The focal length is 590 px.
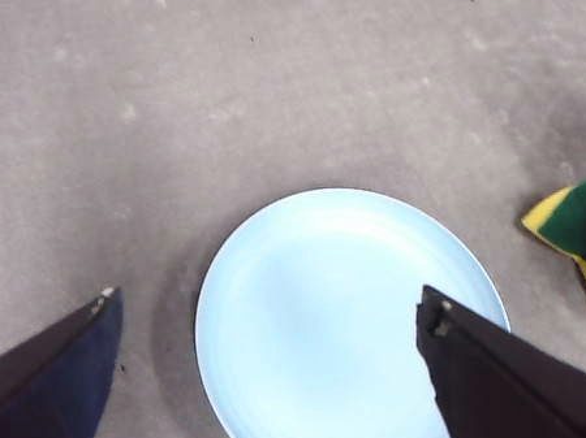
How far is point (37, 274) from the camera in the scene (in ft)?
1.276

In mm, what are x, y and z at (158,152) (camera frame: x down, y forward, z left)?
(-51, 447, 103)

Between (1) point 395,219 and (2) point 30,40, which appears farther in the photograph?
(2) point 30,40

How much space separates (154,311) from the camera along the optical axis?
1.278 feet

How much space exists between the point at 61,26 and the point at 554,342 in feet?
1.500

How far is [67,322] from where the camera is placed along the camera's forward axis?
0.111 m

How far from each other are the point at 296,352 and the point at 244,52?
10.45 inches

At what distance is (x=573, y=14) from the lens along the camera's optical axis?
0.591 meters

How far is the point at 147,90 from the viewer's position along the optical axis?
0.474 meters

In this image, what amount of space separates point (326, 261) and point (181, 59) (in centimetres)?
21.8

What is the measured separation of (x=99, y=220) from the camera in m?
0.414

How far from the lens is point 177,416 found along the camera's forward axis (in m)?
0.361

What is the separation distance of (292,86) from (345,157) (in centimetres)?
8.2

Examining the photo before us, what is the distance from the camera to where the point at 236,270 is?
0.398 metres

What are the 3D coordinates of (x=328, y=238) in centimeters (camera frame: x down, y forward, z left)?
(1.4, 42.5, -2.6)

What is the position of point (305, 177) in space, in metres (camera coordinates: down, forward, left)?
(-0.032, 0.456, -0.010)

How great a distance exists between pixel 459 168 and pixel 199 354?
0.844 feet

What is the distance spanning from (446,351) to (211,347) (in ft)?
0.899

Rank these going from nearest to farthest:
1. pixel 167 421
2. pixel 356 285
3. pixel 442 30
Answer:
pixel 167 421, pixel 356 285, pixel 442 30

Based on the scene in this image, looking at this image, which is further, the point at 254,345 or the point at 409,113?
the point at 409,113

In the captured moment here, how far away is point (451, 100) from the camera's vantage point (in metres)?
0.514

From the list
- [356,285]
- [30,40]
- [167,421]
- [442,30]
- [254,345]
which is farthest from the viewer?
[442,30]

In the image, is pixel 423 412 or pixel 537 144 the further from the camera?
pixel 537 144
